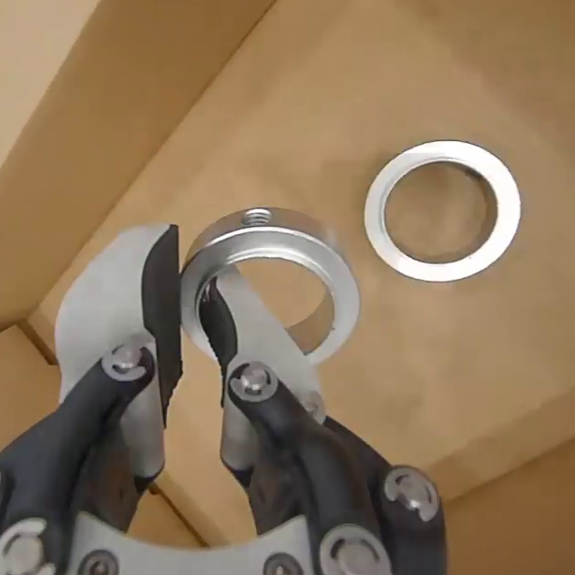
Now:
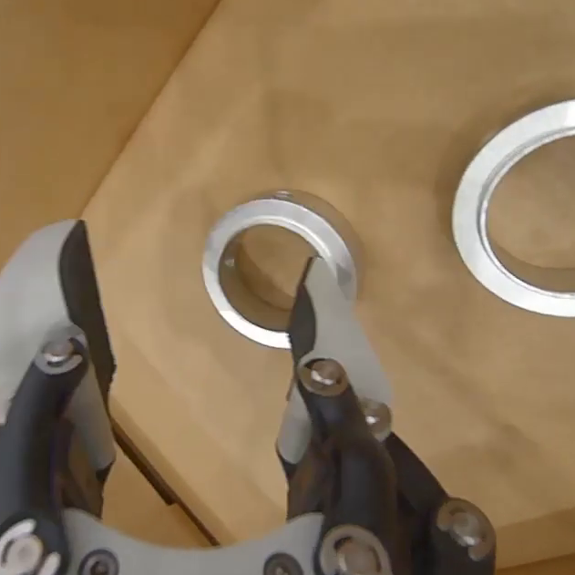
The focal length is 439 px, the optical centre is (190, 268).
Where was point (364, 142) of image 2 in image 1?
[308, 175]
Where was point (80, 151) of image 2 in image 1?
[103, 180]
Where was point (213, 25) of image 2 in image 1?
[205, 97]
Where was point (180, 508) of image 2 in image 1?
[163, 499]
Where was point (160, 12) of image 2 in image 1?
[172, 86]
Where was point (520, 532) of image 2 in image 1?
[440, 469]
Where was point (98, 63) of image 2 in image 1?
[128, 116]
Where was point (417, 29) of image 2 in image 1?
[338, 103]
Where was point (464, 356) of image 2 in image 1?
[383, 324]
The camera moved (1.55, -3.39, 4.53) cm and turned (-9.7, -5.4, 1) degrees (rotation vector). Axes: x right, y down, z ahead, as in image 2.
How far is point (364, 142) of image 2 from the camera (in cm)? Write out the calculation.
Same point in image 1: (308, 175)
Lens distortion: small
With the camera's turn undone = (308, 175) rotated by (9.7, 5.4, -1) degrees = (359, 87)
Shift in y = 87 - 142 = -55 px
Pixels from centre = 87 - 268 = -181 px
Depth = (focal length · move down - pixels from centre · move ahead) / shift = (439 · (-3.39) - (-181) · 4.53) / (-55) = (-1488.21 - (-819.93)) / (-55) = -668.28 / (-55) = 12.2 cm
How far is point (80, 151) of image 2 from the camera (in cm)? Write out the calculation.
Same point in image 1: (103, 180)
Lens distortion: small
With the camera's turn undone = (103, 180) rotated by (9.7, 5.4, -1) degrees = (140, 102)
Shift in x = 140 - 80 = 60 px
Pixels from centre = 140 - 190 = -50 px
Depth = (focal length · move right - pixels from centre · move ahead) / shift = (439 · 1.55 - (-50) · 4.53) / 60 = (680.45 - (-226.5)) / 60 = 906.95 / 60 = 15.1 cm
